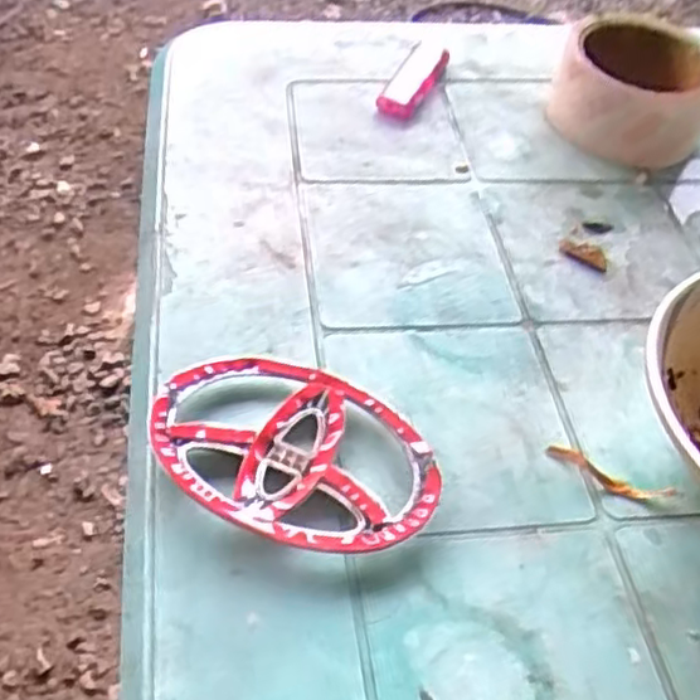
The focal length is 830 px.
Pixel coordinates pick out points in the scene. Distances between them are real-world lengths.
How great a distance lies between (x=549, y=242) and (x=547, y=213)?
2.6cm

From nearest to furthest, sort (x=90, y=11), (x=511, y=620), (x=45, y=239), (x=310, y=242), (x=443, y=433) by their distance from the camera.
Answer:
(x=511, y=620)
(x=443, y=433)
(x=310, y=242)
(x=45, y=239)
(x=90, y=11)

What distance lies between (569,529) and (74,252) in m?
1.21

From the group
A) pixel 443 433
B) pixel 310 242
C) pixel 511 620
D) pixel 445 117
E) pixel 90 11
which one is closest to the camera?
pixel 511 620

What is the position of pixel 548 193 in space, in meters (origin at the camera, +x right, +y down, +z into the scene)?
(0.113, -0.089, 0.476)

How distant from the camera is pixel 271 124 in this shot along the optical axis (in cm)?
48.1

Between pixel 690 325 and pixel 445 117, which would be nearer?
pixel 690 325

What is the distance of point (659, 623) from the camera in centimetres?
30.7

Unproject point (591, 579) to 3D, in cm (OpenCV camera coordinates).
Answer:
(9.2, 8.8, 31.7)

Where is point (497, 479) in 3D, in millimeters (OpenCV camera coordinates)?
(61, 53, 342)

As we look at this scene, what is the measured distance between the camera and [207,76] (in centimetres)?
51.6

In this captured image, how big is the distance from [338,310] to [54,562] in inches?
30.77

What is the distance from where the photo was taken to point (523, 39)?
580 mm

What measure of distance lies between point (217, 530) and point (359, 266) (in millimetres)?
161

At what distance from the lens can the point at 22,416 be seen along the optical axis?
3.822 feet

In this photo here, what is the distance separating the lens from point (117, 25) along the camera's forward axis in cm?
199.2

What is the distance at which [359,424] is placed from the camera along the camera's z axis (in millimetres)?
348

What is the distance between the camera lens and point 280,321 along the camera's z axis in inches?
15.12

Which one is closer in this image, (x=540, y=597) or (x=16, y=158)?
(x=540, y=597)

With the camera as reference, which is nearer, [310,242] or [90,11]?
[310,242]

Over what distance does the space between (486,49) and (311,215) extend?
0.752ft

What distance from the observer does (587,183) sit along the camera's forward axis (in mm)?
485

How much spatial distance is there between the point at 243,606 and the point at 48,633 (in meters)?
0.78
